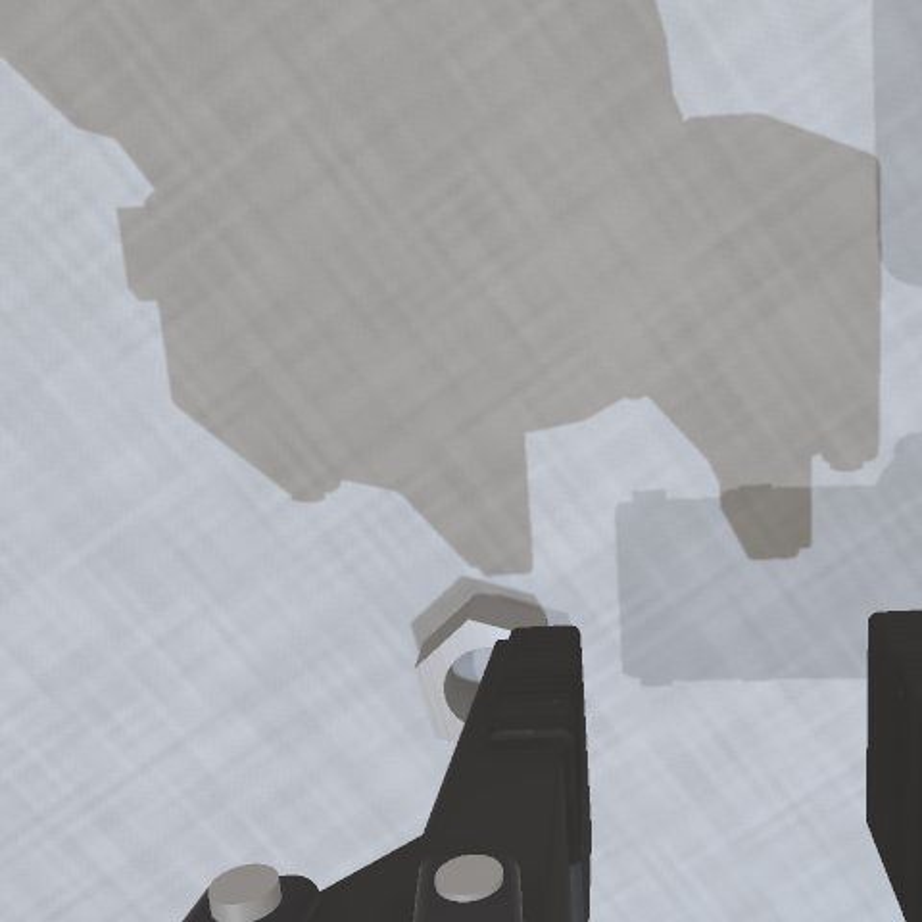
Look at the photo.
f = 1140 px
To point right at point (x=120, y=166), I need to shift 8.0cm left and 6.0cm up.
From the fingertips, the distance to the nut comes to 5.2cm.
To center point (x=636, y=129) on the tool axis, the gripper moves 0.9cm left and 6.5cm up.
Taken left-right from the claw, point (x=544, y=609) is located 2.3cm left.
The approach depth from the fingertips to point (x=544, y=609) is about 4.8cm.
